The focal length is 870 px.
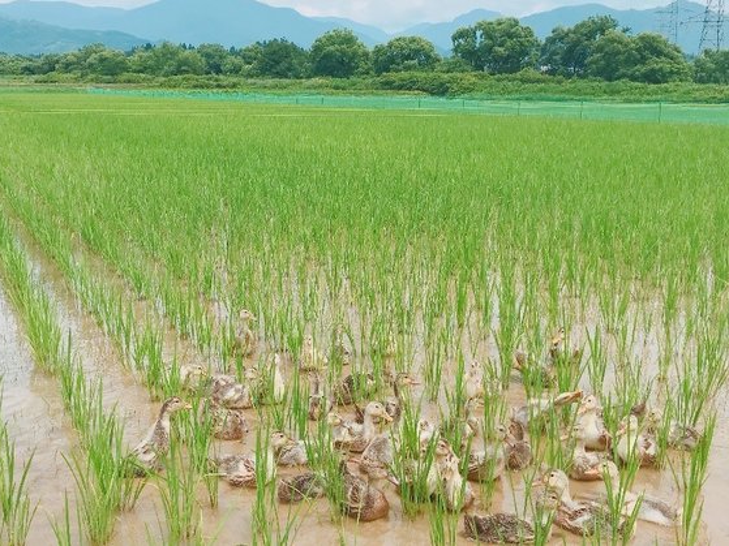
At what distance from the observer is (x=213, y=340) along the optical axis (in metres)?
4.24

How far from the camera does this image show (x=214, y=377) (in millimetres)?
3476

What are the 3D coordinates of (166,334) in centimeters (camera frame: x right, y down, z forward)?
(-102, 32, 452)

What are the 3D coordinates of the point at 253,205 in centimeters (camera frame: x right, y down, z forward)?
(-95, -58, 746)

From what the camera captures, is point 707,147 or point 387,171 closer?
point 387,171

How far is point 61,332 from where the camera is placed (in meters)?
4.40

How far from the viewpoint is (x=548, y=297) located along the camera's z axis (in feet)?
16.2

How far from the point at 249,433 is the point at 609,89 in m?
43.2

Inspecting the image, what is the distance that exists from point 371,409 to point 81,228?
14.7ft

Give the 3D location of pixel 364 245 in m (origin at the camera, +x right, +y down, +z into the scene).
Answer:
(0.00, -0.18, 5.79)

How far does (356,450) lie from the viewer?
9.96ft

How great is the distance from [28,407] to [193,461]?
49.9 inches

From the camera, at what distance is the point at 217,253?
6043 mm

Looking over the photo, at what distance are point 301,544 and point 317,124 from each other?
56.8 feet

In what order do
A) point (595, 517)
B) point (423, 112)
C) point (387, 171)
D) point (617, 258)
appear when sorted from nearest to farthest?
point (595, 517), point (617, 258), point (387, 171), point (423, 112)

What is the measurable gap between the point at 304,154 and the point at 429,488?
31.6ft

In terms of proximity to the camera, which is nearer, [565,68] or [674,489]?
[674,489]

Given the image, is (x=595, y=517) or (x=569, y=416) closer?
(x=595, y=517)

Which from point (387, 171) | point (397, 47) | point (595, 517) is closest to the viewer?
point (595, 517)

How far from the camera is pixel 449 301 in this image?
4.66 m

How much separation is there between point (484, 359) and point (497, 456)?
4.37 ft

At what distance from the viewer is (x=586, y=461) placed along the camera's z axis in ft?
9.23

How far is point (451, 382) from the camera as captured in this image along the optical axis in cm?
380
